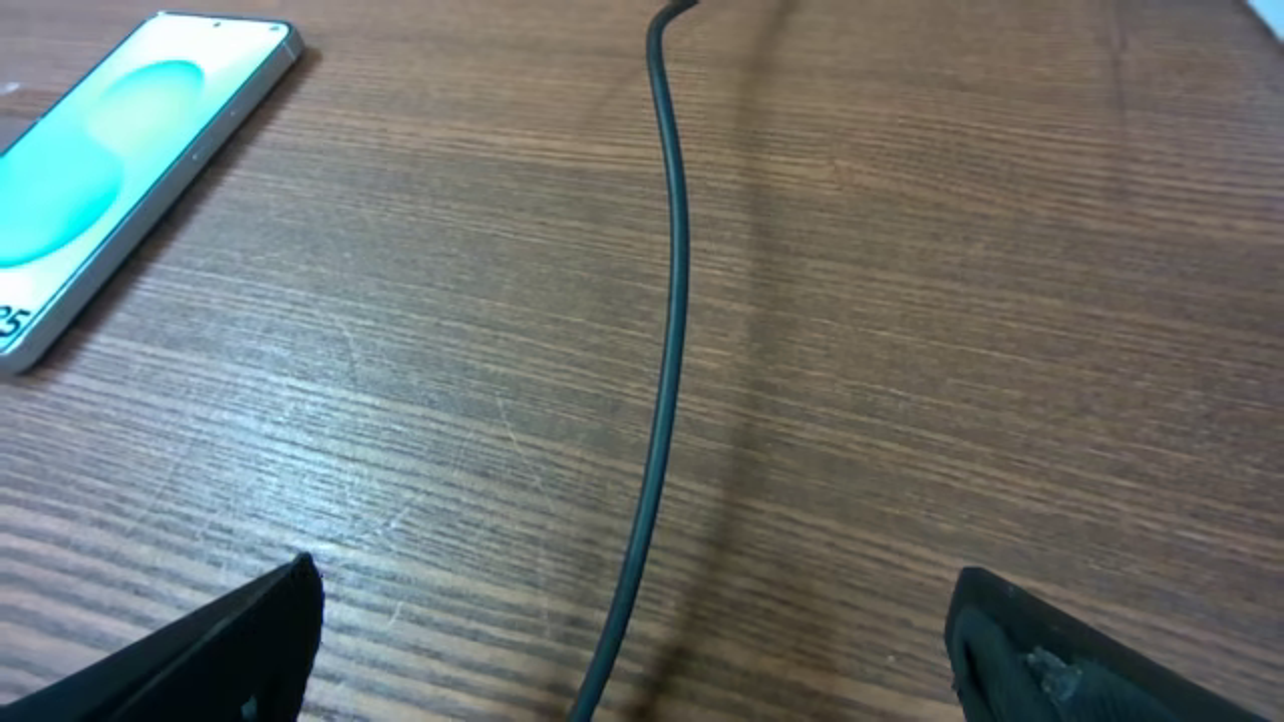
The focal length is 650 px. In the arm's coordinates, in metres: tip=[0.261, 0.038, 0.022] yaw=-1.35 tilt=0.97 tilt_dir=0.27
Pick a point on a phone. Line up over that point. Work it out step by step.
Phone: pixel (101, 167)
Where the gripper would land: (648, 632)
Gap right in the image ≈ -0.165 m
Gap up in the image ≈ 0.130 m
Image right, in the arm's axes = (cos(yaw), sin(yaw)) = (cos(-1.35), sin(-1.35)) = (0.219, -0.976)
Image up, in the arm's axes = (-sin(yaw), cos(yaw)) = (0.976, 0.219)
Move = gap right × image right + gap up × image up = -0.165 × (0.219, -0.976) + 0.130 × (0.976, 0.219) = (0.091, 0.190) m
Goal = tip + move = (0.261, 0.038) + (0.091, 0.190) = (0.352, 0.228) m
Distance to move = √(0.091² + 0.190²) = 0.211 m
Lined up to begin with (within 0.02 m)? 0.211 ≥ 0.02, so no
